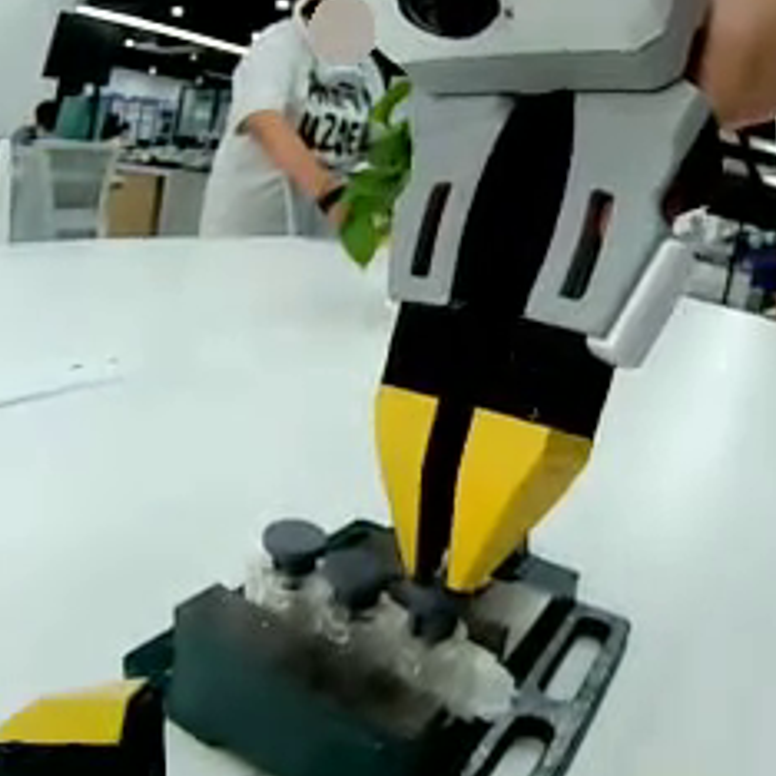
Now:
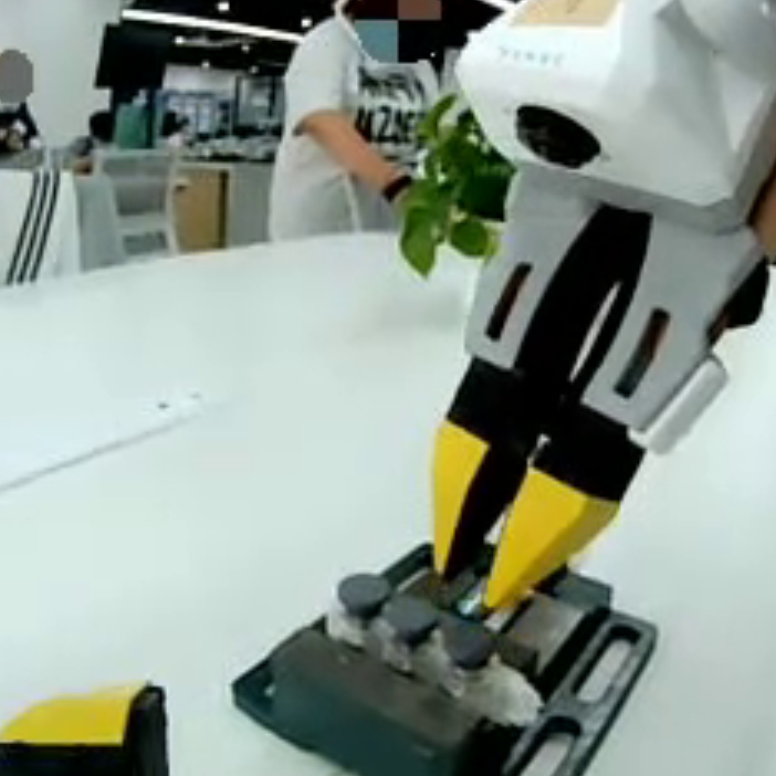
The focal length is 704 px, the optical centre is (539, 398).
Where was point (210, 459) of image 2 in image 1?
[123, 421]
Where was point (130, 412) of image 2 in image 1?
[43, 371]
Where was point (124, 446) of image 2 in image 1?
[31, 401]
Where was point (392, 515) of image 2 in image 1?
[322, 492]
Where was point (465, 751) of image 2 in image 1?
[421, 747]
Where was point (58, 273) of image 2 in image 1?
out of view
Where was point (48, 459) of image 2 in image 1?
out of view
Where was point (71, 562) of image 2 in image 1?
out of view
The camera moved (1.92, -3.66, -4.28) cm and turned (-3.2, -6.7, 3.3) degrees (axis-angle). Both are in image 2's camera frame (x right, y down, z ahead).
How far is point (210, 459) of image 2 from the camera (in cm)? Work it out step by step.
In image 1: (123, 421)
Lens distortion: too large to triangulate
Estimated depth ≈ 45.5 cm
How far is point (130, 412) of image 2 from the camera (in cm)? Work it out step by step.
In image 1: (43, 371)
Lens distortion: too large to triangulate
Estimated depth ≈ 50.7 cm
